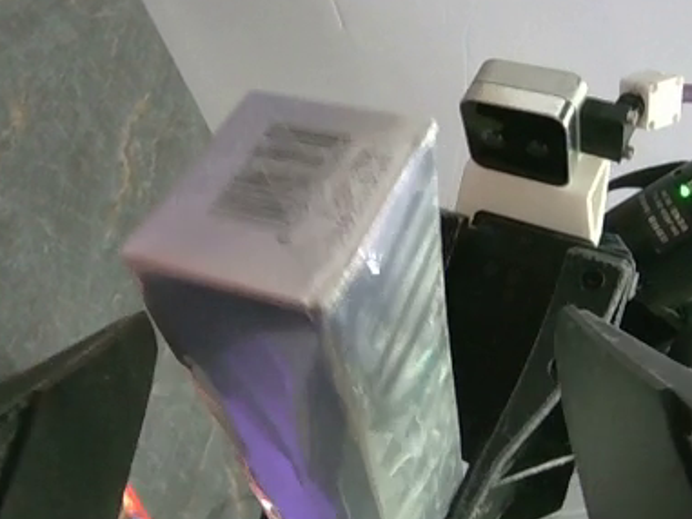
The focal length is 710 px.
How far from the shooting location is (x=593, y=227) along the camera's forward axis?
0.868 feet

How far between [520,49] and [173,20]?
1.162 ft

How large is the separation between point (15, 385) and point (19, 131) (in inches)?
16.57

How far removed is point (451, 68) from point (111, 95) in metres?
0.336

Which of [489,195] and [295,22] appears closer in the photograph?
[489,195]

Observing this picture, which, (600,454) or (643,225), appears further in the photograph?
(643,225)

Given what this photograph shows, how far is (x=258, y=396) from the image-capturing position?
0.126 metres

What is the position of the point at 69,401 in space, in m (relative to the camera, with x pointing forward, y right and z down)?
(0.106, -0.040, 0.021)

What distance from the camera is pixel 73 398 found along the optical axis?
0.107 metres

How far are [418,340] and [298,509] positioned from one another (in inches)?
2.15

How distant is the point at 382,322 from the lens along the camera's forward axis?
0.119m

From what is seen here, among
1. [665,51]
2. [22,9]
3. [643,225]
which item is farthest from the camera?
[665,51]

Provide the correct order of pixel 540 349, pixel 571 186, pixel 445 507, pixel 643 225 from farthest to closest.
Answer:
pixel 643 225, pixel 571 186, pixel 540 349, pixel 445 507

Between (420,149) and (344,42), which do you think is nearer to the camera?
(420,149)

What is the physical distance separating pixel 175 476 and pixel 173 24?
449 millimetres

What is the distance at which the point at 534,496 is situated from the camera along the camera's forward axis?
259 millimetres

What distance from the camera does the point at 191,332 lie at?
0.380 ft

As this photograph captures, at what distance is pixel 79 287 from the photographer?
18.99 inches

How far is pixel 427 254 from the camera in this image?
0.129 metres

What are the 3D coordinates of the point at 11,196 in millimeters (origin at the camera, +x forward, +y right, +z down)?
(449, -210, -39)

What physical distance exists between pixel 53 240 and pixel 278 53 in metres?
0.351

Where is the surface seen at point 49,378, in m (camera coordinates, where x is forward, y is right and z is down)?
(0.105, -0.043, 0.017)

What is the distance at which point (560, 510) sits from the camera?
26.3 centimetres
